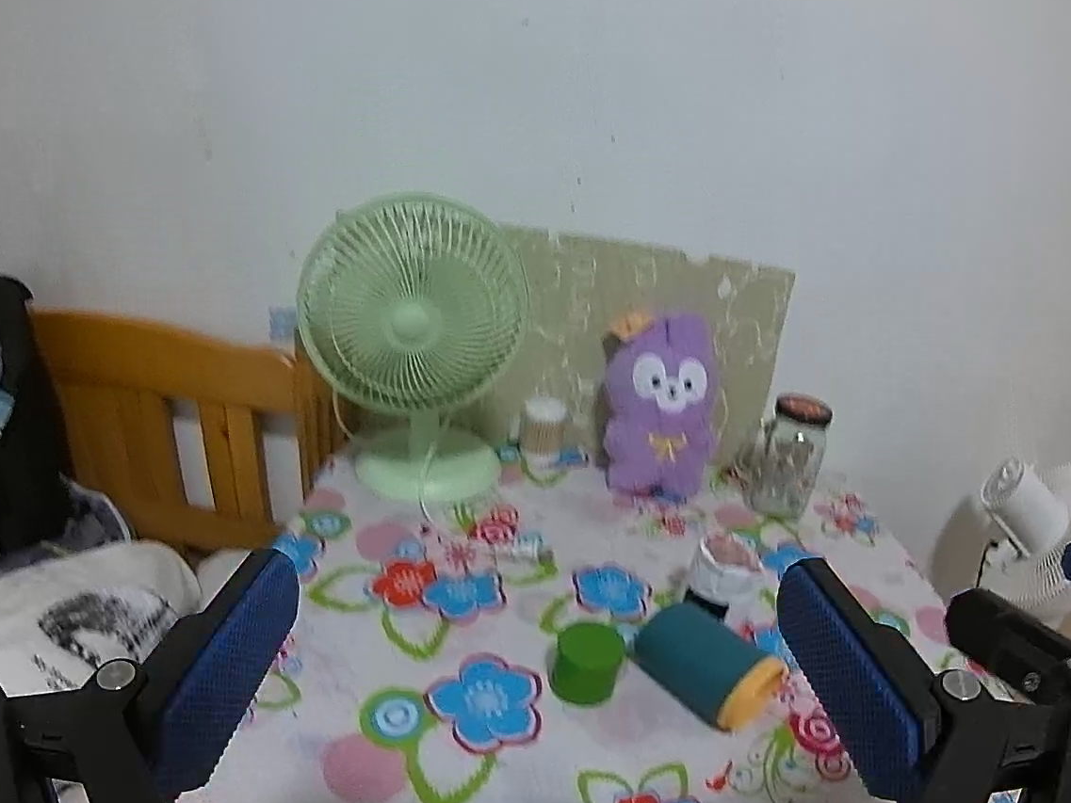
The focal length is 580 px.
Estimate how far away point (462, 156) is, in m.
0.657
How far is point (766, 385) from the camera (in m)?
0.752
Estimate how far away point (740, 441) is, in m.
0.779
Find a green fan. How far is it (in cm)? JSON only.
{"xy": [411, 288], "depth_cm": 49.6}
